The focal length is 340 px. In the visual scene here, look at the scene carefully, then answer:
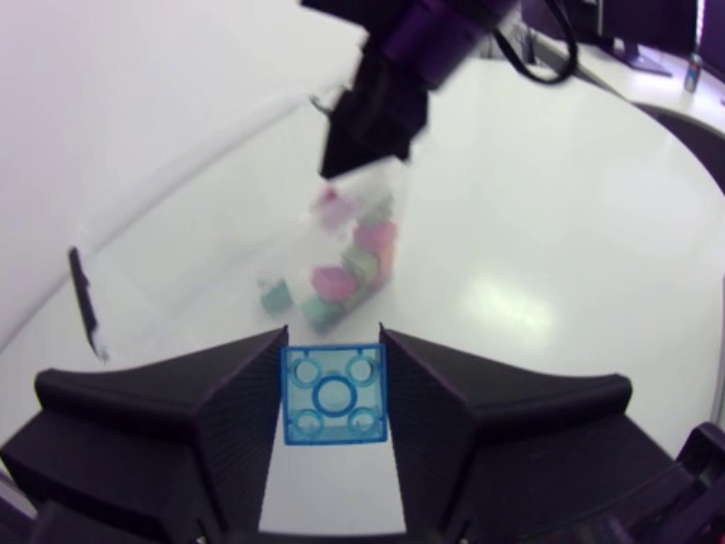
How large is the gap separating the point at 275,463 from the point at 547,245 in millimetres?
391

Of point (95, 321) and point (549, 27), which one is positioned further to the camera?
point (549, 27)

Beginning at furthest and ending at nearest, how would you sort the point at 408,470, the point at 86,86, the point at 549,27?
the point at 549,27, the point at 86,86, the point at 408,470

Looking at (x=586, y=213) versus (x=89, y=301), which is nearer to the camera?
(x=89, y=301)

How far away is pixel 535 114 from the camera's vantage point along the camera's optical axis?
584 mm

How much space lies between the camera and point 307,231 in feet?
0.651

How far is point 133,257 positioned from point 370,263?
23.2cm

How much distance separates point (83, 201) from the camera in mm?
408

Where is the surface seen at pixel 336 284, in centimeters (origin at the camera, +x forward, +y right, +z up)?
(29.4, -2.3, -1.1)

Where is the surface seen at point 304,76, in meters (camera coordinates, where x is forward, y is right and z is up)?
(0.643, -0.119, 0.420)

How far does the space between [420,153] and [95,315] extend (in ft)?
1.624

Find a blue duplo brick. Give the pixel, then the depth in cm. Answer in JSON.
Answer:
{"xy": [334, 396], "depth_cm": 9.5}

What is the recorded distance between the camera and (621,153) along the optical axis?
496mm

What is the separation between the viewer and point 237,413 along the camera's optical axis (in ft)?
0.195

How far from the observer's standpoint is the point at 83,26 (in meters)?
0.258

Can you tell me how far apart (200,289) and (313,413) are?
31.6 centimetres

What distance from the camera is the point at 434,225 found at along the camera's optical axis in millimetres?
426

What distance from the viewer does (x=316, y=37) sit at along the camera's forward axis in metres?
0.603
